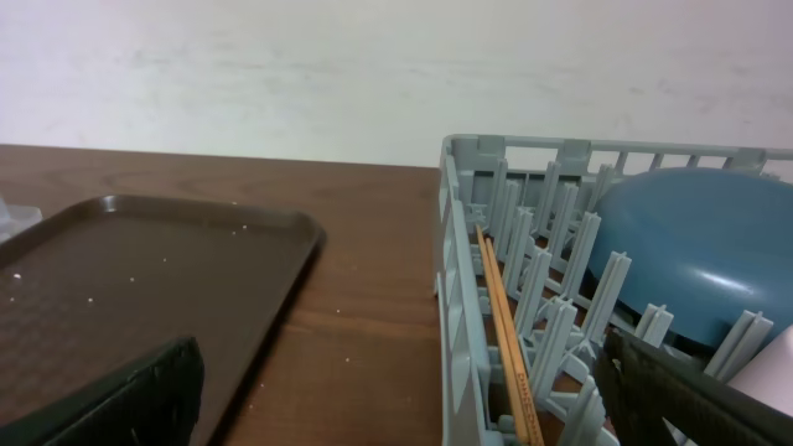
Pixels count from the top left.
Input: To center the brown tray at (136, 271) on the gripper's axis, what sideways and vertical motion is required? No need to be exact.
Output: To line the gripper up with the brown tray at (136, 271) in its own frame, it should move 10 inches left and 5 inches down.
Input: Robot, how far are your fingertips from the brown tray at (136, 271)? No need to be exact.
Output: The Euclidean distance from the gripper fingertips to the brown tray is 15 inches.
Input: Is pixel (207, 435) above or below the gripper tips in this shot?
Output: Pixel (207, 435) appears below the gripper tips in the shot.
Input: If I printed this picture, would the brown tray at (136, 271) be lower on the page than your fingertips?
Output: No.
